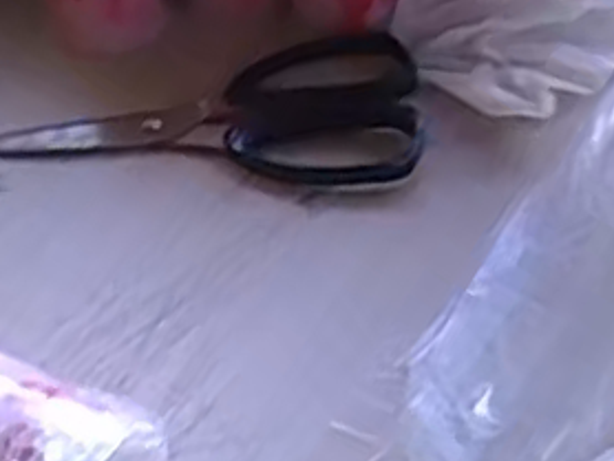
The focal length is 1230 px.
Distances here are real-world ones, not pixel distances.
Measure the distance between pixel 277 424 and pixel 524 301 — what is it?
3.77 inches

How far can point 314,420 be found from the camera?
1.326 feet

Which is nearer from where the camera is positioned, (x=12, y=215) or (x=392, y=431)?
(x=392, y=431)

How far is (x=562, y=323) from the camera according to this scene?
1.392 ft

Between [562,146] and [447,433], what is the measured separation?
0.432 ft

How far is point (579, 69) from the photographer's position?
0.485 m

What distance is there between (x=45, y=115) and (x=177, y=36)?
2.55 inches

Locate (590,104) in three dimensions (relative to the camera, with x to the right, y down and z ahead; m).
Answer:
(0.112, -0.050, 0.479)

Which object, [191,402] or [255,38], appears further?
[255,38]

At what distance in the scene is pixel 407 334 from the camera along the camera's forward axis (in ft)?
1.376

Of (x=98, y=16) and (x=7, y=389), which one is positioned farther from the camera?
(x=98, y=16)

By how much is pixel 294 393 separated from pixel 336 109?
127mm

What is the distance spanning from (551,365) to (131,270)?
0.503 ft

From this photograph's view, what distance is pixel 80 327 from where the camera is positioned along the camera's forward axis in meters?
0.435

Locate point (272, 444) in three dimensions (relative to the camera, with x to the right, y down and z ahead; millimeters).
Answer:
(-11, 69, 400)

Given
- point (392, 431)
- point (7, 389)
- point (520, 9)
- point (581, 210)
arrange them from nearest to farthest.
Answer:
point (7, 389) < point (392, 431) < point (581, 210) < point (520, 9)

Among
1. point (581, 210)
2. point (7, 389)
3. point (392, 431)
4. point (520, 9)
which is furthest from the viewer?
point (520, 9)

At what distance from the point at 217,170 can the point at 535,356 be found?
0.141m

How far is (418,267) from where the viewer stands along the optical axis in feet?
1.429

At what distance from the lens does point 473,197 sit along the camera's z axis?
45.7 cm

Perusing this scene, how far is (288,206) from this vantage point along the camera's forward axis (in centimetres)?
45.9

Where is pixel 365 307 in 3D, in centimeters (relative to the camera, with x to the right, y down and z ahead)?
(2.1, 2.7, 42.8)

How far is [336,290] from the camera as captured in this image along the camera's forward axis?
1.421 feet
